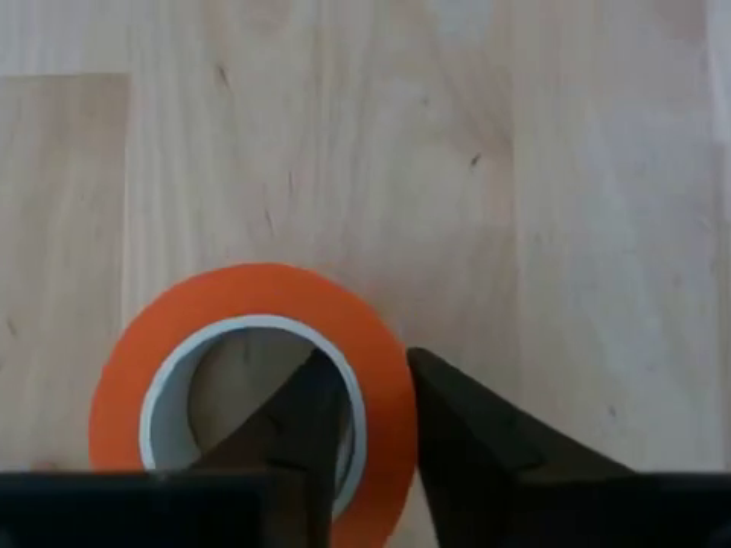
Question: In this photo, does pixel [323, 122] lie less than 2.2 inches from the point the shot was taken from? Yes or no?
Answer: no

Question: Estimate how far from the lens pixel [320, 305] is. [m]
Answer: approx. 0.092 metres

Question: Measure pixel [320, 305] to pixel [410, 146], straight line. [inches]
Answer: approx. 1.8 inches

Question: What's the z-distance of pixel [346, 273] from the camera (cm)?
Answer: approx. 11.0 centimetres

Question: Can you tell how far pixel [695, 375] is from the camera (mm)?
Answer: approx. 113 millimetres

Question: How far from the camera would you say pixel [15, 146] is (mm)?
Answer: approx. 108 millimetres

